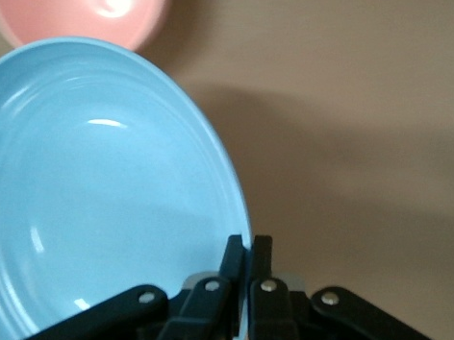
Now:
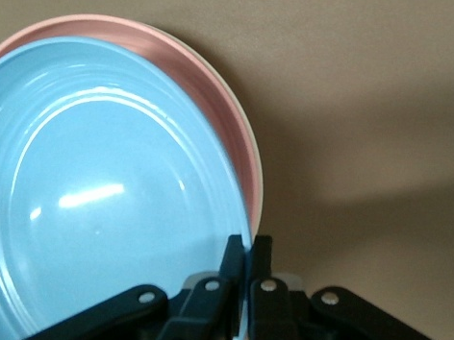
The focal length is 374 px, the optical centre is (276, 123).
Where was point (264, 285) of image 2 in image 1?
on the gripper
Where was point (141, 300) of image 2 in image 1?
on the gripper
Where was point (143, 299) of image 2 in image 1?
on the gripper
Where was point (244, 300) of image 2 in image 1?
on the gripper
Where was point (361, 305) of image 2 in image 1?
on the gripper
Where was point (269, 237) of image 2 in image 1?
on the gripper
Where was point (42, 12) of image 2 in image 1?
out of view
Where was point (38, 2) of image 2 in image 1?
out of view
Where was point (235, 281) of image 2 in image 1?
on the gripper
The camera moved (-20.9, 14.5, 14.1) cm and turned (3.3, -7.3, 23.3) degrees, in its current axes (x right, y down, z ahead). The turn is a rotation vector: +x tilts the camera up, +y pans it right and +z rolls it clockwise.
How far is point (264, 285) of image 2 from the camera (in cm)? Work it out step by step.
Same point in image 1: it moves with the camera, so can't triangulate
Depth by eye ≈ 11.6 cm
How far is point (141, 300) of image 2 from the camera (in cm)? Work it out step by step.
Same point in image 1: it moves with the camera, so can't triangulate
Depth by eye ≈ 10.7 cm
